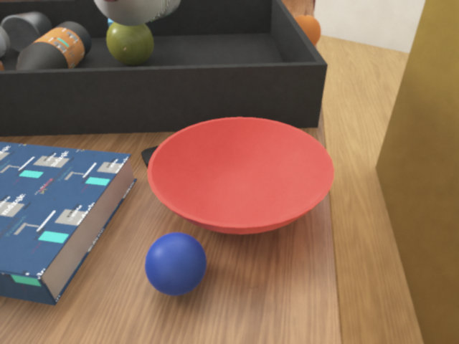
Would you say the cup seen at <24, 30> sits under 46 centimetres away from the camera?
No.
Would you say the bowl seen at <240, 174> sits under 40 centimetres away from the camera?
Yes.
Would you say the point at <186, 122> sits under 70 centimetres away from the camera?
Yes.
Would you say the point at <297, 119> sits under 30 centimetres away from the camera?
No.
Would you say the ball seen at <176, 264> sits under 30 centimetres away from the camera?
Yes.
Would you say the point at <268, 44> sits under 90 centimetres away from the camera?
Yes.
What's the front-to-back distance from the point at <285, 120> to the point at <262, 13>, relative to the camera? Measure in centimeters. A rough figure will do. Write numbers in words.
Twenty-nine centimetres.
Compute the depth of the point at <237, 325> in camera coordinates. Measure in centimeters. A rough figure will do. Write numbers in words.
Twenty-one centimetres.
